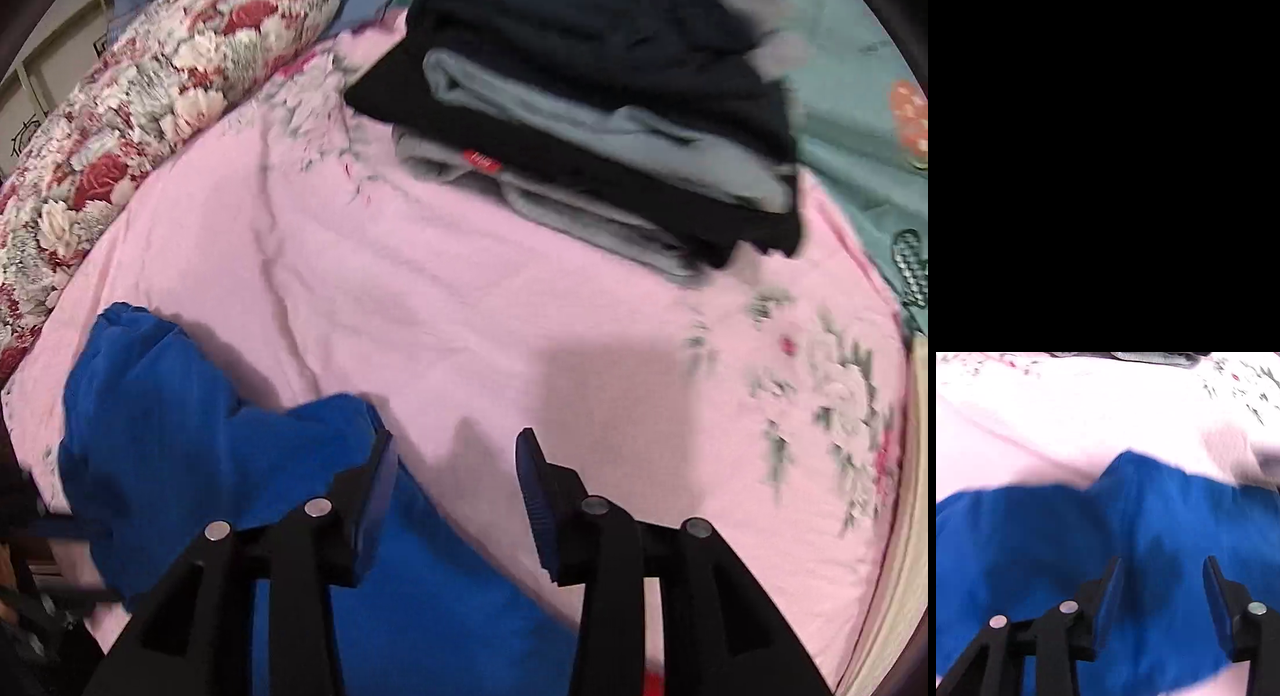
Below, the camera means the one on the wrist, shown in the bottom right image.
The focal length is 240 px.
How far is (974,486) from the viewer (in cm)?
19.5

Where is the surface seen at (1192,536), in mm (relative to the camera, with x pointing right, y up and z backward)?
(78, -13, -216)

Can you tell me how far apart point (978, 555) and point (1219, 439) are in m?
0.309

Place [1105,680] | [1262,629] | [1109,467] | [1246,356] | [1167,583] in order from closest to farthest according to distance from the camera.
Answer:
[1262,629] < [1105,680] < [1167,583] < [1109,467] < [1246,356]

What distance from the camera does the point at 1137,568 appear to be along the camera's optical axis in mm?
191

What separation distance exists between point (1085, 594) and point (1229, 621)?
0.054m

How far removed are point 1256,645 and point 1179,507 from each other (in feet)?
0.540

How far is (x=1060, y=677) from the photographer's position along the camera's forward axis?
0.054 meters

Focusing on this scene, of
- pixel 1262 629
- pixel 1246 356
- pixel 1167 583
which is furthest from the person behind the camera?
pixel 1246 356

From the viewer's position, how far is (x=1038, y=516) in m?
0.174

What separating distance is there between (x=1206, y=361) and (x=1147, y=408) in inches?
7.82

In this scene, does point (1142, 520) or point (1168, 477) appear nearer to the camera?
point (1142, 520)

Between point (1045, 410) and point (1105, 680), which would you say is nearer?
point (1105, 680)

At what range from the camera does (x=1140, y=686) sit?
0.157m

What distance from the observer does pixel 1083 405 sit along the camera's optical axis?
247 millimetres

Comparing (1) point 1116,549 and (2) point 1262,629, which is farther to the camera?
(1) point 1116,549

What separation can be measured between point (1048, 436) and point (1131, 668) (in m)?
0.218

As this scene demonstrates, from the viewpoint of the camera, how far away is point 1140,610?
0.181m

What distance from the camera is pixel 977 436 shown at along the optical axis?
208 millimetres

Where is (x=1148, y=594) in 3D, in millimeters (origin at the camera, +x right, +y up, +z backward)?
(30, -57, -186)

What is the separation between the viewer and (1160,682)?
0.161 m

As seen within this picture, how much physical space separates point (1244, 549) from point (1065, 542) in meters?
0.184

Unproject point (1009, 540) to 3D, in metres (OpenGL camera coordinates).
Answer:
(-0.071, -0.013, -0.164)
